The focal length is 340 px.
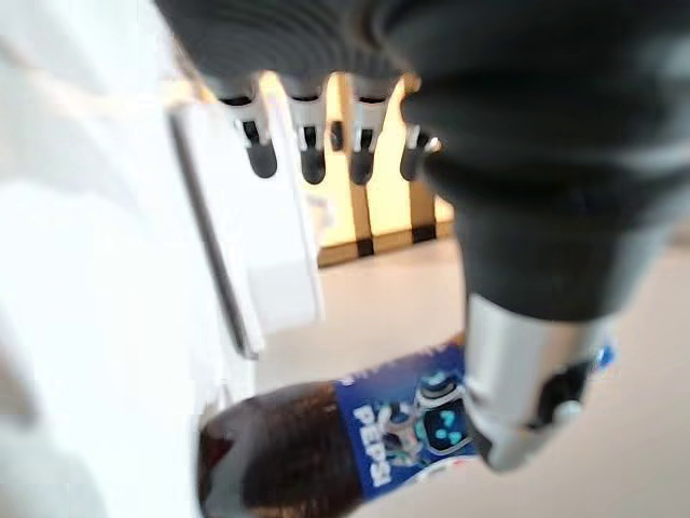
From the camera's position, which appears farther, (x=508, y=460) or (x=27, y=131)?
(x=508, y=460)

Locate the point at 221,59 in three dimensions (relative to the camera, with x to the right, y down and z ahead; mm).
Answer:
(-30, -51, 80)

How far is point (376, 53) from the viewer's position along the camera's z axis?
68mm

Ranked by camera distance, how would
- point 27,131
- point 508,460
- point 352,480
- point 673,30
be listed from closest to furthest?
1. point 673,30
2. point 27,131
3. point 508,460
4. point 352,480

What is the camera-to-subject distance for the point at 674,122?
0.150 feet

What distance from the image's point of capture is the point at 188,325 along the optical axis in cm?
17.2

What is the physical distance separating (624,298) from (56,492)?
11.4 cm

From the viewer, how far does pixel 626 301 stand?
66mm

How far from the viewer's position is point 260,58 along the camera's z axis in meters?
0.08

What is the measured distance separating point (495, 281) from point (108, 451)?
0.10 metres

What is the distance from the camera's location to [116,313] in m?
0.10

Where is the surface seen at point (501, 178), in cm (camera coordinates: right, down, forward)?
(2.6, -1.7, 5.7)

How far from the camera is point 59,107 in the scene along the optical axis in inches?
3.33

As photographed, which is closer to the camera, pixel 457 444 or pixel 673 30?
pixel 673 30

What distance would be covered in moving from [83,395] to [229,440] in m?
0.10

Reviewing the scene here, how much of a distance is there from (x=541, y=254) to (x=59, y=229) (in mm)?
102

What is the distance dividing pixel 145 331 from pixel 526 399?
0.12 m

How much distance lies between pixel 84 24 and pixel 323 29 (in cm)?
9.4

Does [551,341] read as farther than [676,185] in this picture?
Yes

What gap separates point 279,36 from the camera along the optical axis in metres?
0.07

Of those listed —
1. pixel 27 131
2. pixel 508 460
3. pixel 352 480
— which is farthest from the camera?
pixel 352 480

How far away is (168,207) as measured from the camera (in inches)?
6.84

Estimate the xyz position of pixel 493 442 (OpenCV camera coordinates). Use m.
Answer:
(0.041, 0.047, 0.096)
